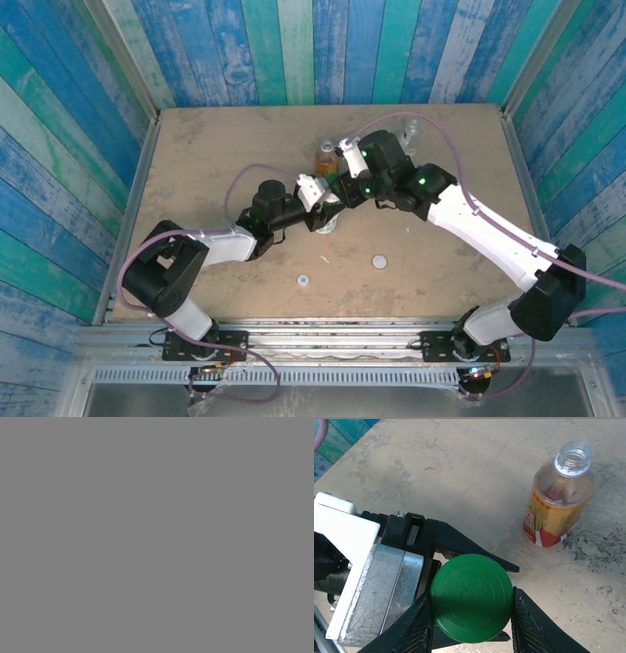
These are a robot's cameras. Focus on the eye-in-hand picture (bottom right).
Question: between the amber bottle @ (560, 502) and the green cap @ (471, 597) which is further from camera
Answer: the amber bottle

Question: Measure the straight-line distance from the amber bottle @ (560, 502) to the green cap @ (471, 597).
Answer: 16.4 centimeters

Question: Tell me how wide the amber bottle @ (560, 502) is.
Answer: 6.5 centimeters

